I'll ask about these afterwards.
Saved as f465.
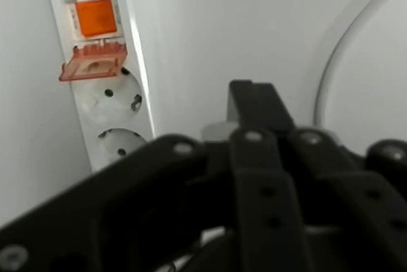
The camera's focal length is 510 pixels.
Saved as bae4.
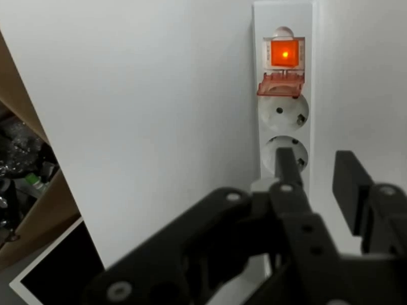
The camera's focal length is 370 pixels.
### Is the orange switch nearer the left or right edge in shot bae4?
right

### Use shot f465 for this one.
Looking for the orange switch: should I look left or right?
left

